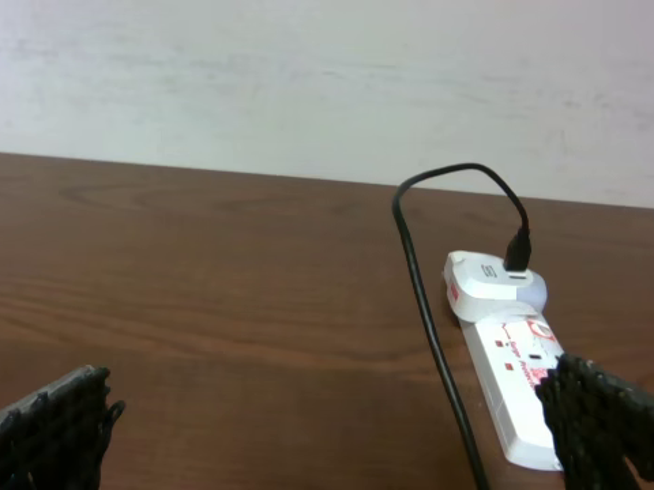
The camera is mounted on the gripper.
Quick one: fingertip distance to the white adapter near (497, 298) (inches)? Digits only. 10.7
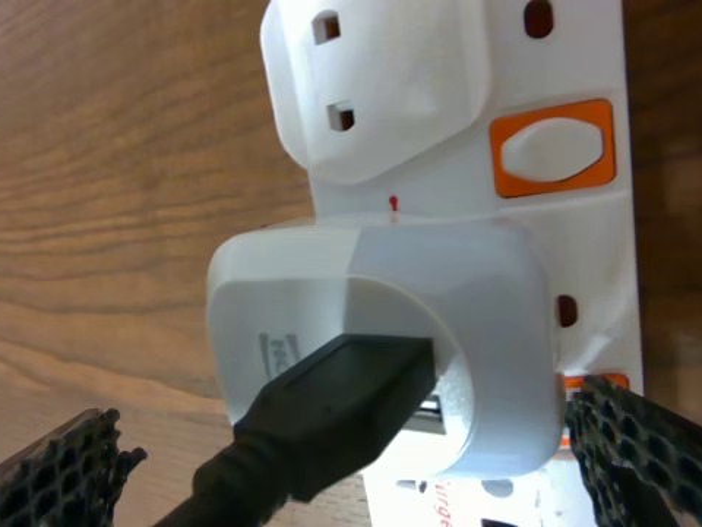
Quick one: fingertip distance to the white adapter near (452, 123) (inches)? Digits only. 2.6
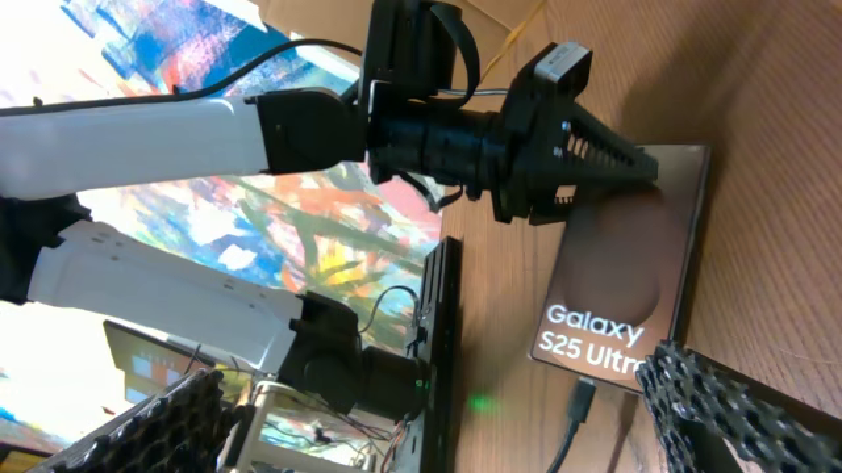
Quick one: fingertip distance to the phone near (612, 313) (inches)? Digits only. 8.1
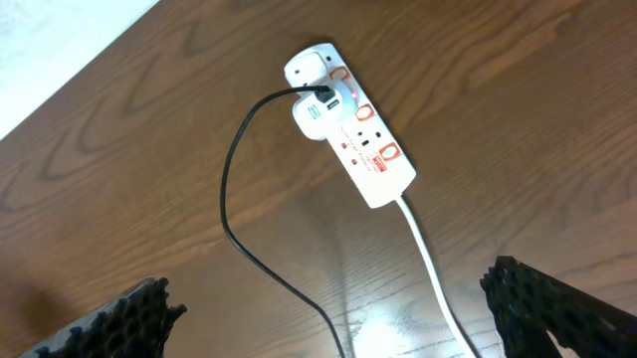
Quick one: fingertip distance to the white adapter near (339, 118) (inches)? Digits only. 11.1
